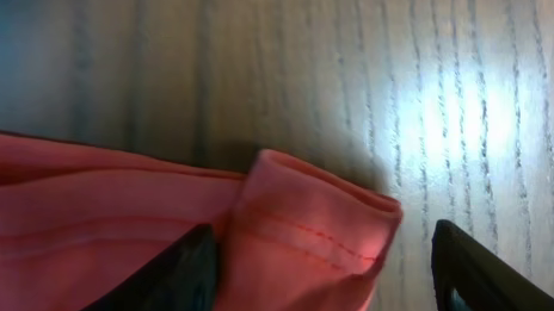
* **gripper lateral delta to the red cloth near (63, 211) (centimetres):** left 5.9
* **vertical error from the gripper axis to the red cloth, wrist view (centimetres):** up 1.4
